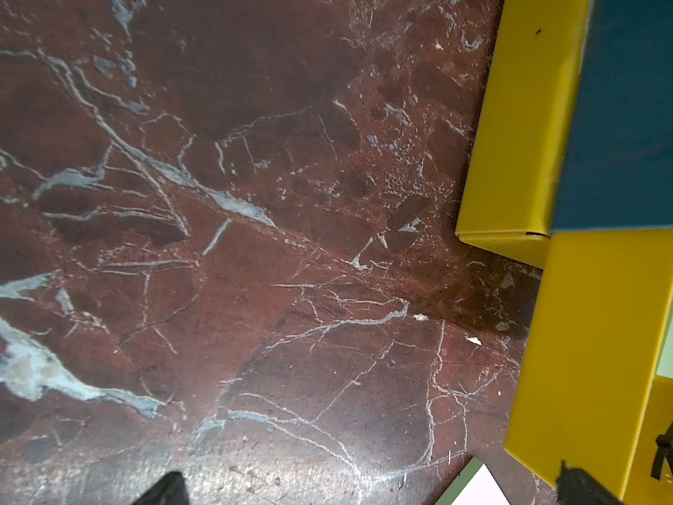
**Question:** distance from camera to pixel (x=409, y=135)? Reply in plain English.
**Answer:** The camera is separated from pixel (x=409, y=135) by 244 mm.

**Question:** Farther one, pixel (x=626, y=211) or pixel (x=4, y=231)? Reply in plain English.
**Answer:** Of pixel (x=626, y=211) and pixel (x=4, y=231), the more remote from the camera is pixel (x=4, y=231).

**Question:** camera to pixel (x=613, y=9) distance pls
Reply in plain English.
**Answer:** From the viewpoint of this photo, pixel (x=613, y=9) is 179 mm away.

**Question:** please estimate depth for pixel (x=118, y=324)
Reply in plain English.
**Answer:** In this image, the depth of pixel (x=118, y=324) is roughly 191 mm.

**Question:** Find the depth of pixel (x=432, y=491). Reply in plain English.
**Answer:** Pixel (x=432, y=491) lies at roughly 254 mm from the camera.

